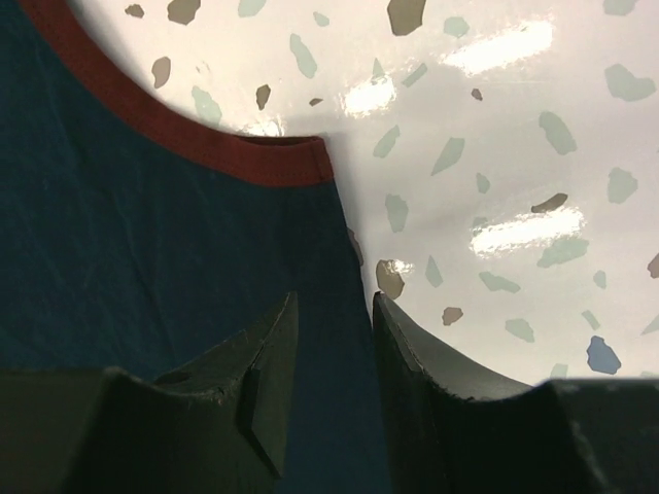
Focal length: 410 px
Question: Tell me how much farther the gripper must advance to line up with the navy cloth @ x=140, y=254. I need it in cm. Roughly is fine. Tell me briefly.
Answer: Still 5 centimeters.

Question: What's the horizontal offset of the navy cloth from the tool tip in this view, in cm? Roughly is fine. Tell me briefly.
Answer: About 10 centimeters to the left, I think.

